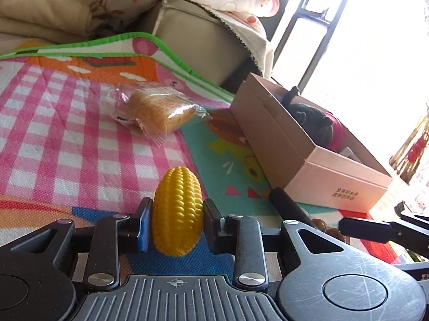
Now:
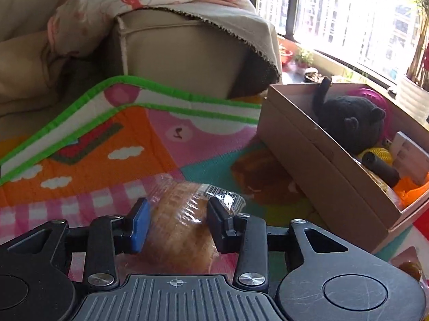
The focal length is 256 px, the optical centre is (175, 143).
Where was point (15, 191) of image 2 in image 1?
[46, 62]
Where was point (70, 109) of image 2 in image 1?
[103, 40]
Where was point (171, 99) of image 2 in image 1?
[176, 66]
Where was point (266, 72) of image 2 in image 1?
hidden
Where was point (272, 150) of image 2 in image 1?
[236, 118]
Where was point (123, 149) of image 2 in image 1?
[132, 74]
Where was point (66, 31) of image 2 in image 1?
out of view
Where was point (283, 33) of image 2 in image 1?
hidden
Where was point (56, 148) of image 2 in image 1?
[85, 55]
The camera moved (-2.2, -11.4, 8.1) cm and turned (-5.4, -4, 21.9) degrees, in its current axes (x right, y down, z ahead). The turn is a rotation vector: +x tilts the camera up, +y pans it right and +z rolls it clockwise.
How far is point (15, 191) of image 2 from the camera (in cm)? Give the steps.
Same point in image 1: (46, 62)
Lens distortion: too large to triangulate
Estimated depth ≈ 21.4 cm
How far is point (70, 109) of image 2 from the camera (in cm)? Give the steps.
Same point in image 1: (103, 40)
Lens distortion: too large to triangulate
Estimated depth ≈ 31.3 cm
